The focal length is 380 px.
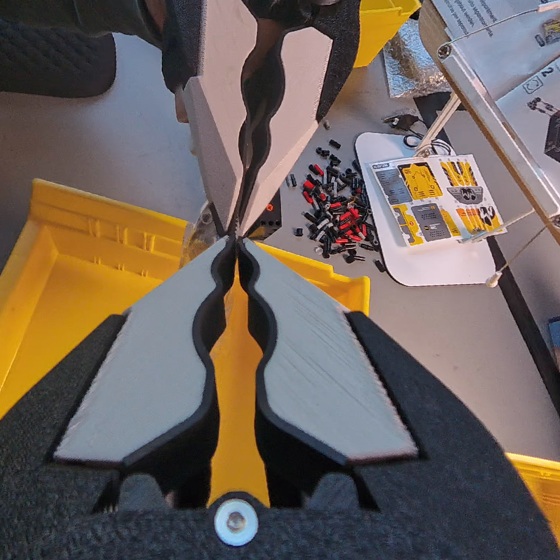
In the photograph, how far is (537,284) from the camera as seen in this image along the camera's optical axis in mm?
558

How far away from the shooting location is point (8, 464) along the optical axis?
0.189 feet

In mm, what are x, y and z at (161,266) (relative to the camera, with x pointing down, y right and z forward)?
(-12, -114, 347)

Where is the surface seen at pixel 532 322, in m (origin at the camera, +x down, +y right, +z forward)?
(0.056, 0.321, 0.530)

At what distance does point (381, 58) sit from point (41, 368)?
2.102 feet

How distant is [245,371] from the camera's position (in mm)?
372

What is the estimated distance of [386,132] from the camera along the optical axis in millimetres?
562

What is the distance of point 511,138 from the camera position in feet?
1.20

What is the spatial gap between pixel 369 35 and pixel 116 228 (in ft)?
1.45

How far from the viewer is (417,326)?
0.47 m

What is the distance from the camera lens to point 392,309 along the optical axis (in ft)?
1.51

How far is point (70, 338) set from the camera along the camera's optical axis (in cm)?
32.3

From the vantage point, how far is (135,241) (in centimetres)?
31.5

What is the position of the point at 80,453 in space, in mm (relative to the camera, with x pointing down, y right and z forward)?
(29, -34, 61)

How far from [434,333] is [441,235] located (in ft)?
0.42
